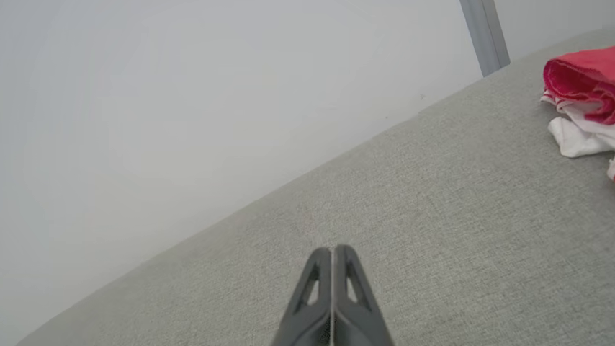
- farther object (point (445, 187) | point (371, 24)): Point (371, 24).
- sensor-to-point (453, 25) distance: 58 centimeters.
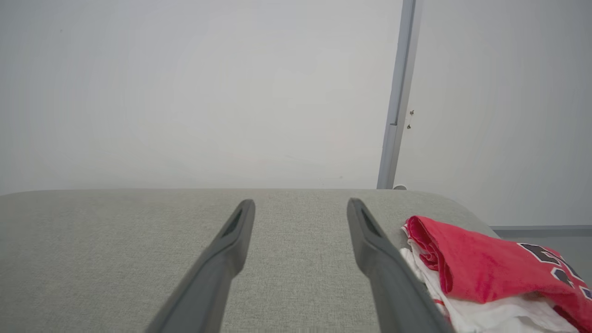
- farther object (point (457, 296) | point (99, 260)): Point (99, 260).
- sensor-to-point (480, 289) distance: 21 centimeters.
